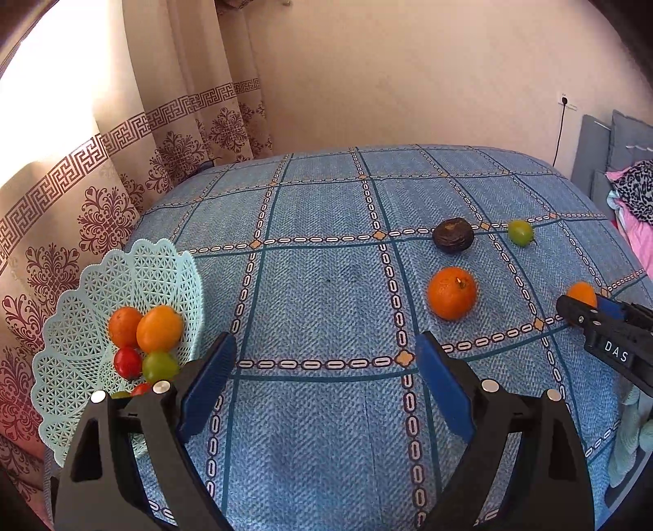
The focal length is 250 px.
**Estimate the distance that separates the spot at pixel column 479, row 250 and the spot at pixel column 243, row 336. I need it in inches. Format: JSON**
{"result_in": 9.0}

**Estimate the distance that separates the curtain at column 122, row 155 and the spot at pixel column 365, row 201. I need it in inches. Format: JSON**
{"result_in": 17.5}

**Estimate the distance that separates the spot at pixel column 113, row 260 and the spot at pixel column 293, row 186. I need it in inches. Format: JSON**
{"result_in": 9.6}

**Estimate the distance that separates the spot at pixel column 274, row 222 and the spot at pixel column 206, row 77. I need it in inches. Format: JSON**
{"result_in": 22.4}

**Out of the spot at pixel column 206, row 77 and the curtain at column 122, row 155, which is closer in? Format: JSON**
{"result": "curtain at column 122, row 155"}

